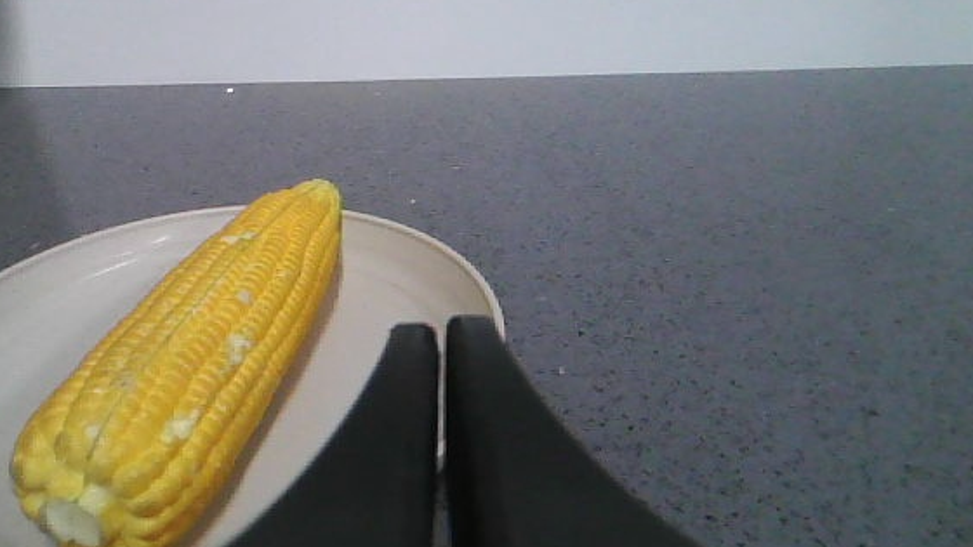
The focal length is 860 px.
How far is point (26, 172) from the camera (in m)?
0.482
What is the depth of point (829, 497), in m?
0.243
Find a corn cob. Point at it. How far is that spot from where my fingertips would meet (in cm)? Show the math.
Where the fingertips would meet: at (439, 373), depth ≈ 12.0 cm
Corn cob: at (122, 459), depth ≈ 21.5 cm
Forward = object depth − fingertip depth = 21.5 − 12.0 = 9.5 cm
Right of the fingertips ≈ -7.8 cm
Down from the fingertips ≈ 4.4 cm
Total distance = √(forward² + right² + down²) = √(9.5² + (-7.8)² + 4.4²) = 13.1 cm
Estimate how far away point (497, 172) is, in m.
0.462
